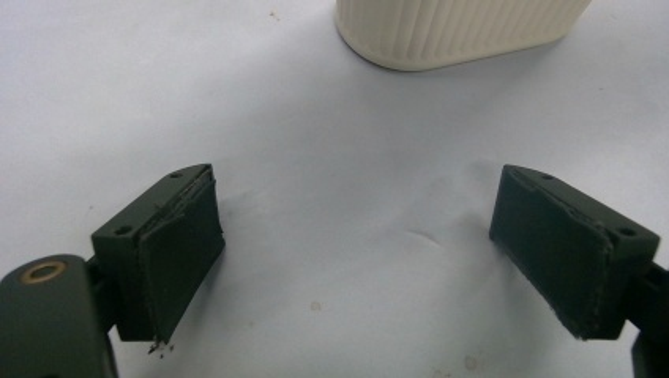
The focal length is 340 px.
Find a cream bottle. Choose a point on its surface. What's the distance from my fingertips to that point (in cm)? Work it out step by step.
Where the fingertips would meet: at (365, 195), depth ≈ 11.2 cm
Cream bottle: at (458, 27), depth ≈ 11.3 cm
Forward = object depth - fingertip depth = 11.3 - 11.2 = 0.1 cm
Right of the fingertips ≈ 3.1 cm
Down from the fingertips ≈ -5.6 cm
Straight-line distance = sqrt(forward^2 + right^2 + down^2) = sqrt(0.1^2 + 3.1^2 + (-5.6)^2) = 6.4 cm
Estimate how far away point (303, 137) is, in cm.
11.6
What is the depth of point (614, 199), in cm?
10.9
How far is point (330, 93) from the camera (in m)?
0.124
